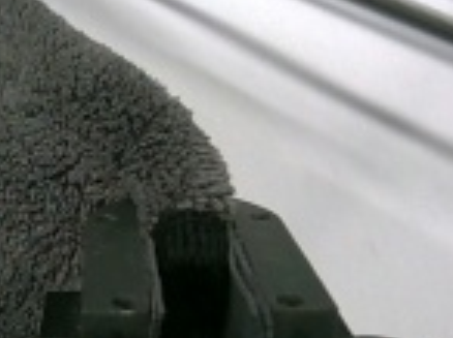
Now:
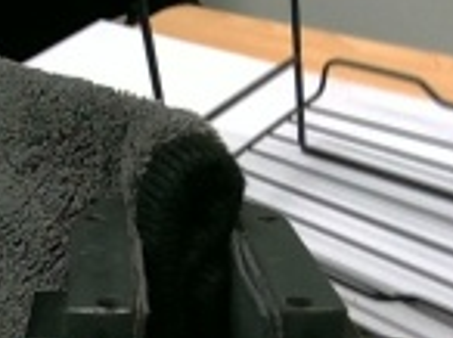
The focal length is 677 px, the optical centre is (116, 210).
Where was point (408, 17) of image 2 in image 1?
out of view
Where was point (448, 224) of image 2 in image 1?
out of view
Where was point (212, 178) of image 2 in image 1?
moved
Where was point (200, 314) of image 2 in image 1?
moved
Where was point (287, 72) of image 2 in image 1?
out of view
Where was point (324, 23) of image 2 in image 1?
out of view
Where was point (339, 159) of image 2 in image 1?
out of view
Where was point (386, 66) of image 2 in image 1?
out of view
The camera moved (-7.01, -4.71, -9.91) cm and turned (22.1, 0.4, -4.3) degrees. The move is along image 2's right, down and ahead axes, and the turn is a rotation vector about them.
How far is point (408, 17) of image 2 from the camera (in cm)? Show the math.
Same point in image 1: out of view, so can't triangulate
Depth by eye ≈ 152.0 cm
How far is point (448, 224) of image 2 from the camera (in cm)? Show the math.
Same point in image 1: out of view, so can't triangulate
Depth by eye ≈ 33.7 cm
